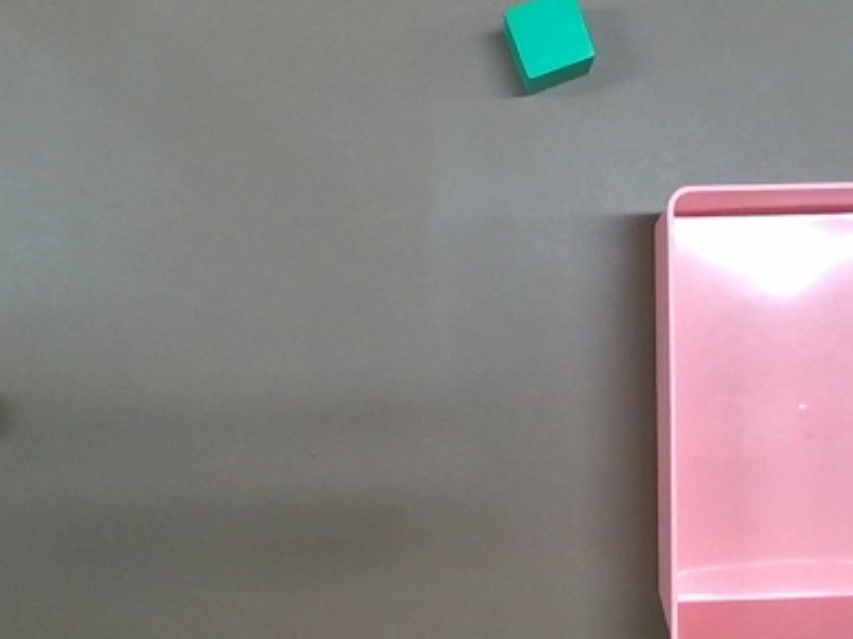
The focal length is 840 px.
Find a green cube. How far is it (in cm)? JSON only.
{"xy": [546, 29], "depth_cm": 57.0}
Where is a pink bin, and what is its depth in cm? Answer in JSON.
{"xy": [849, 325], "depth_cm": 63.0}
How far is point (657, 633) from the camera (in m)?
0.659
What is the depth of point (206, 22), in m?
0.606
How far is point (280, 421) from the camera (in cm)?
63.8
